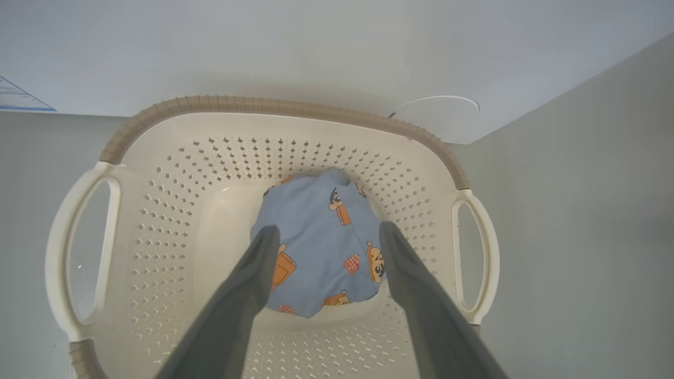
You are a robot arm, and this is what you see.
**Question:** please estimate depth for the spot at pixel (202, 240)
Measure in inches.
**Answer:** 12.4 inches

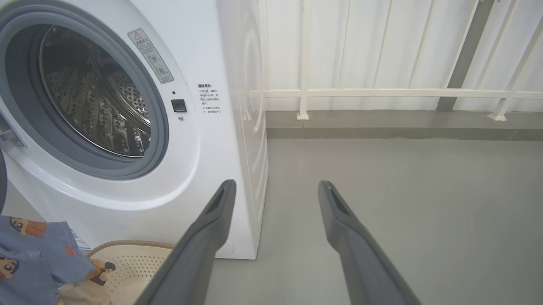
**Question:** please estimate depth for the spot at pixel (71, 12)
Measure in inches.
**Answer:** 11.0 inches

